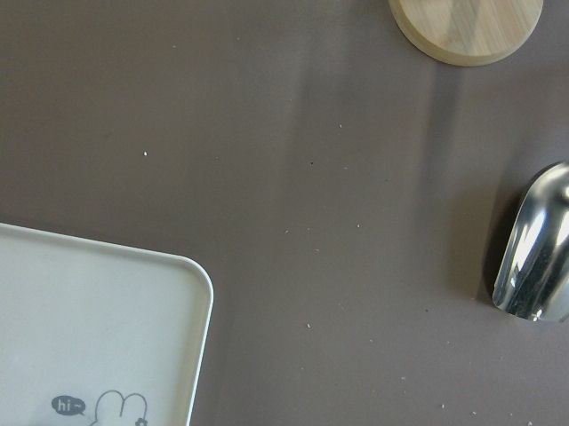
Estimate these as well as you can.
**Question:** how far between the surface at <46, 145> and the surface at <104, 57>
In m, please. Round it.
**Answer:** 0.10 m

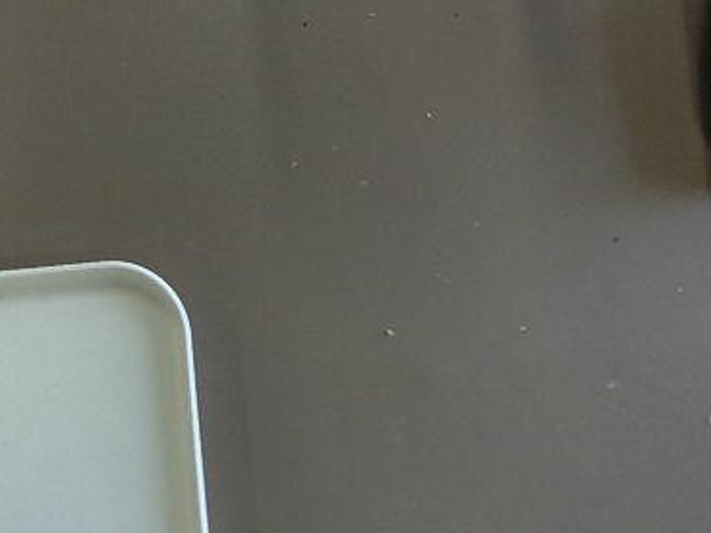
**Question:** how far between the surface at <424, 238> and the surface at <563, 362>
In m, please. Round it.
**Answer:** 0.08 m

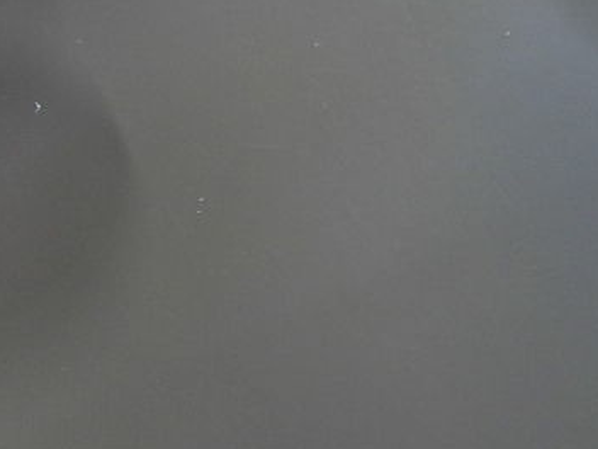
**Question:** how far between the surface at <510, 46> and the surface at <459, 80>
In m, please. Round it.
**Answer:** 0.04 m

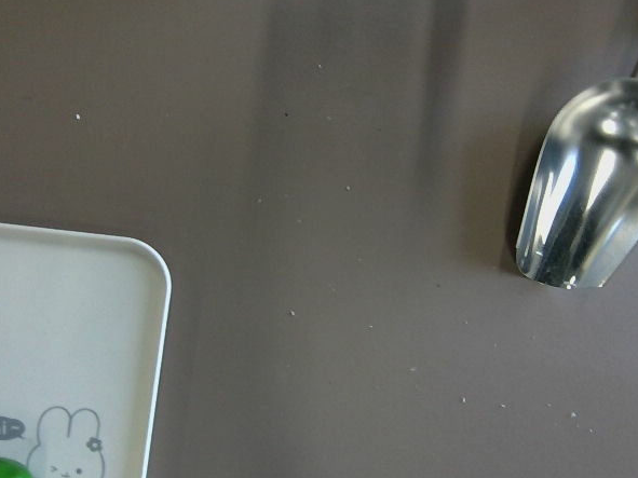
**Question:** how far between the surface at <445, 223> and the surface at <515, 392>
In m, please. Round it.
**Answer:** 0.13 m

